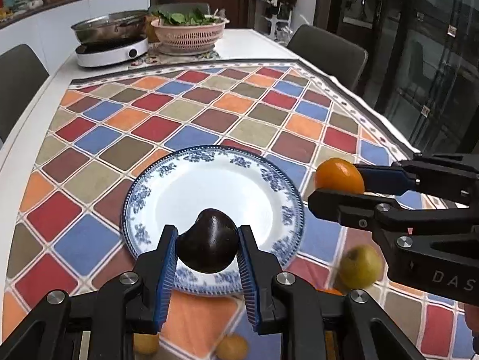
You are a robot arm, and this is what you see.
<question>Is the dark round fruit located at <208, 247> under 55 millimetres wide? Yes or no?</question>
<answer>yes</answer>
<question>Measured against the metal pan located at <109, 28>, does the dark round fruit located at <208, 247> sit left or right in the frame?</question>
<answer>right</answer>
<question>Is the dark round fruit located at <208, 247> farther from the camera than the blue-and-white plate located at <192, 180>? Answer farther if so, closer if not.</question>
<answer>closer</answer>
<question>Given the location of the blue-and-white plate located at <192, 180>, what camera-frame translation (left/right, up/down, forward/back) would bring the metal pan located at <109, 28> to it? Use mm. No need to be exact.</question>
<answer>right by 259 millimetres, down by 416 millimetres, back by 260 millimetres</answer>
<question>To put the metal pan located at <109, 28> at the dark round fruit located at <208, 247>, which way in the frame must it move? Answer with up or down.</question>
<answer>down</answer>
